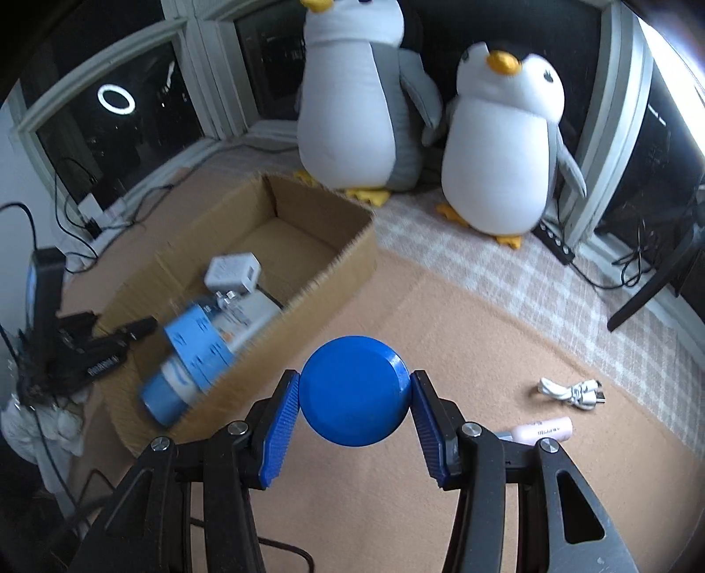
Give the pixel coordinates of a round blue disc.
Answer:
(352, 390)

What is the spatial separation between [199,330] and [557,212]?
0.420m

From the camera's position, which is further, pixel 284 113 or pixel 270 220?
pixel 284 113

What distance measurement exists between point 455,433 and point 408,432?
0.118m

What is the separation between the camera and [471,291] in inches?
9.23

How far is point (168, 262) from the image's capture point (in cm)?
23.4

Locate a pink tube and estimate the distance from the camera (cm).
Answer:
(542, 429), 14.7 cm

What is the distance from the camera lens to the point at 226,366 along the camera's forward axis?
185mm

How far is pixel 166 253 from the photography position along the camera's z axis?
228 mm

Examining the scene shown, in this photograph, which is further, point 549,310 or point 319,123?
point 319,123

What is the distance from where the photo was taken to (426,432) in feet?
0.275

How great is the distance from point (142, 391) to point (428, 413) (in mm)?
217

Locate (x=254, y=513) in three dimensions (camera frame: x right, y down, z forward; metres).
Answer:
(-0.076, 0.157, 0.151)

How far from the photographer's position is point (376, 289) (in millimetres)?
247

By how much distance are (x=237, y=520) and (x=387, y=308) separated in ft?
0.677

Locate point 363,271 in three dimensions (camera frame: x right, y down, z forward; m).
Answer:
(0.007, -0.029, 0.226)

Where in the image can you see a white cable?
(568, 392)

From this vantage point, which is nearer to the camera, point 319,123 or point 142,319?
point 142,319

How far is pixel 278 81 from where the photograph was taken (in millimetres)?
402

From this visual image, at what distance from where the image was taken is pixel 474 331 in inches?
8.45
